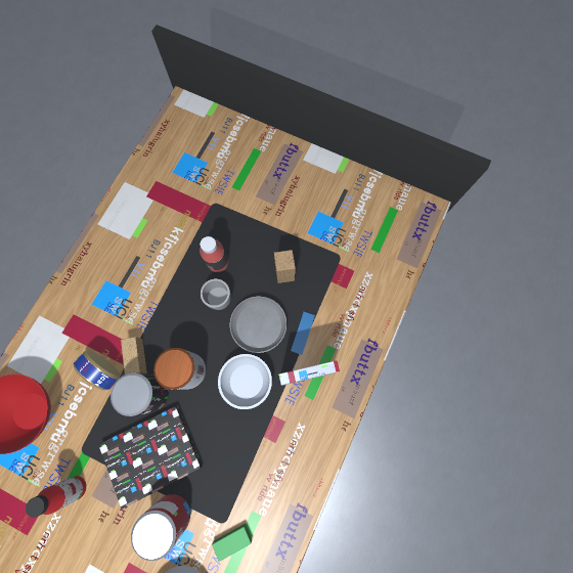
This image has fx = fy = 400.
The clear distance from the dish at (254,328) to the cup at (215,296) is 0.7 in.
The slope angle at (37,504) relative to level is 1°.
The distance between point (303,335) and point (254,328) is 4.1 in.
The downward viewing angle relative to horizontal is 76°.
